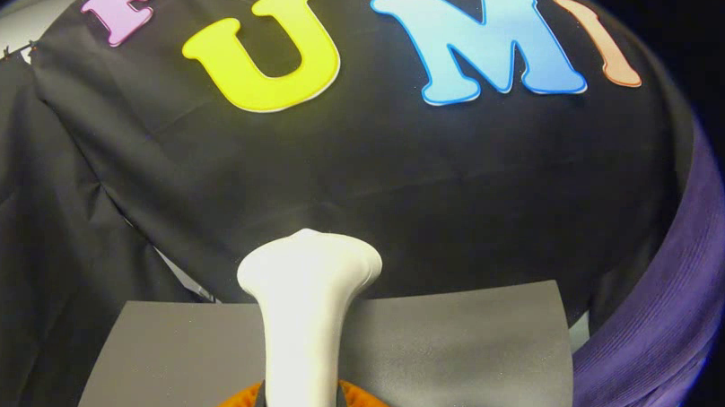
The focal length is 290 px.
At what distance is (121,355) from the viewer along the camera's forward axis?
233 millimetres

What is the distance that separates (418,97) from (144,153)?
662mm

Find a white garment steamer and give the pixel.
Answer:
(302, 349)

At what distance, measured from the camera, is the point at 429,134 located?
582 millimetres

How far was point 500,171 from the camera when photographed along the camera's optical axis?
601 mm

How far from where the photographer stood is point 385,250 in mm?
716

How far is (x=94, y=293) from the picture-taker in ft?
1.75

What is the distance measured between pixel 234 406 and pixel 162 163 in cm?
74.2

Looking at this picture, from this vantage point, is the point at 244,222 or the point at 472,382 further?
the point at 244,222

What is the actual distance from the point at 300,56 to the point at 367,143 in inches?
9.78

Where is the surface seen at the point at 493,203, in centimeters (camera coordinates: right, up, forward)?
(30.4, 1.5, 63.7)

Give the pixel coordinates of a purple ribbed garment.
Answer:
(657, 322)

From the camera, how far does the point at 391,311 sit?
22.3cm

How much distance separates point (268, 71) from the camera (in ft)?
1.74

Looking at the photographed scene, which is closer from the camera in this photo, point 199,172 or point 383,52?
point 383,52

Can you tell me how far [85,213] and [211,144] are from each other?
1.462ft

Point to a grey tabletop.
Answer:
(459,357)

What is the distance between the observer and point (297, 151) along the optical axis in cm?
62.8

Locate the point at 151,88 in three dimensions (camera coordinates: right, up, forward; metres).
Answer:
(-0.461, 0.353, 0.520)

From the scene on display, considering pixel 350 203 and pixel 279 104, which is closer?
pixel 279 104
